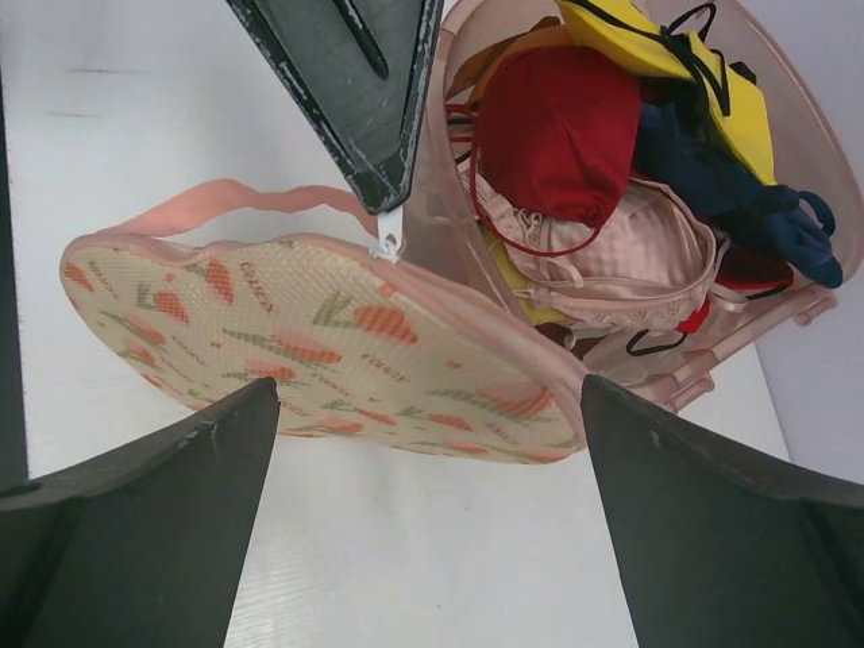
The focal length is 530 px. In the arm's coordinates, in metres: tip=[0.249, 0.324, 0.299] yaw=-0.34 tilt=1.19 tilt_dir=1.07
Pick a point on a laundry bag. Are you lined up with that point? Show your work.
Laundry bag: pixel (415, 351)
Spot straight below the gripper: (296, 448)
Error right in the image: about 0.005 m
Error up in the image: about 0.019 m
Image right, in the arm's axes = (cos(yaw), sin(yaw)) = (cos(-0.34), sin(-0.34)) = (0.943, -0.333)
Image up, in the arm's axes = (-sin(yaw), cos(yaw)) = (0.333, 0.943)
Move = error right * image right + error up * image up = 0.005 * (0.943, -0.333) + 0.019 * (0.333, 0.943) = (0.011, 0.016) m
New position = tip + move = (0.249, 0.324) + (0.011, 0.016) = (0.260, 0.340) m
Distance to move = sqrt(0.011^2 + 0.016^2) = 0.019 m
Lined up (within 0.02 m)? 0.019 < 0.02, so yes
